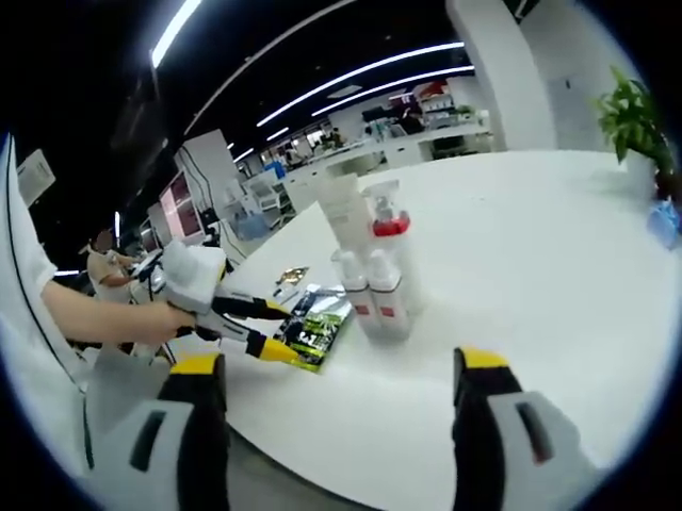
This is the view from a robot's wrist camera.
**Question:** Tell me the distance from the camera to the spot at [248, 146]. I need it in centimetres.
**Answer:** 485.8cm.

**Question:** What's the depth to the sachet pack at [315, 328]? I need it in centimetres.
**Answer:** 31.2cm.

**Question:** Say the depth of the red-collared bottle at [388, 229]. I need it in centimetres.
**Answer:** 22.3cm.

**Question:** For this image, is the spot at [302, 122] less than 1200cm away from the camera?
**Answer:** Yes.

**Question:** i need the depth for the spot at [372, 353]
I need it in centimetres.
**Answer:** 24.5cm.

